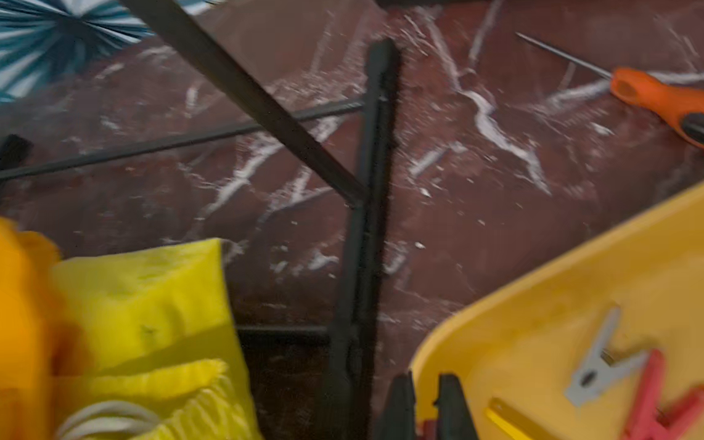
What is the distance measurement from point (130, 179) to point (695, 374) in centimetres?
54.8

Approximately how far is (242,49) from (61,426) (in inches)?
16.39

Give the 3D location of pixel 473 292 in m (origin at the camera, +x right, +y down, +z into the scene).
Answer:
(0.084, 0.045, 0.280)

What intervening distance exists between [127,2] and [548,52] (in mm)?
289

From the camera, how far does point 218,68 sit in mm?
212

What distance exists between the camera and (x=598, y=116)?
0.892ft

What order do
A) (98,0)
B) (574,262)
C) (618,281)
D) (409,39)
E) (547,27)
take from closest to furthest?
(574,262) → (618,281) → (547,27) → (409,39) → (98,0)

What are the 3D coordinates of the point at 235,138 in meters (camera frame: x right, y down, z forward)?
(-0.119, -0.084, 0.461)

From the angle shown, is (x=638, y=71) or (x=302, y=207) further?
(x=302, y=207)

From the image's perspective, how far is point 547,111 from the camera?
29.4 cm

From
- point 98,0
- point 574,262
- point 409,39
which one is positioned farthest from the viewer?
point 98,0

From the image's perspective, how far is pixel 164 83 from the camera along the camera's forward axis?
1.893 feet

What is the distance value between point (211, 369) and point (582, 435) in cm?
18.9

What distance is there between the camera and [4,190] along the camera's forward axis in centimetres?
64.4

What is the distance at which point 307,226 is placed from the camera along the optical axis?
1.220ft

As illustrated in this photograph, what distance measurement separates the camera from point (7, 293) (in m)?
0.253

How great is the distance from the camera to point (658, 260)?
8.34 inches

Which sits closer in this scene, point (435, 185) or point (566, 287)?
point (566, 287)

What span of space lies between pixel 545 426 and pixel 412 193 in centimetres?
17.1

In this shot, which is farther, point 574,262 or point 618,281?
point 618,281

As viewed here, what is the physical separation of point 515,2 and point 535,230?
209 millimetres

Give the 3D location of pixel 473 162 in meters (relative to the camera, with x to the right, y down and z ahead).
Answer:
(0.096, -0.043, 0.311)

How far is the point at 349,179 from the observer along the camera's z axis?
0.989 feet
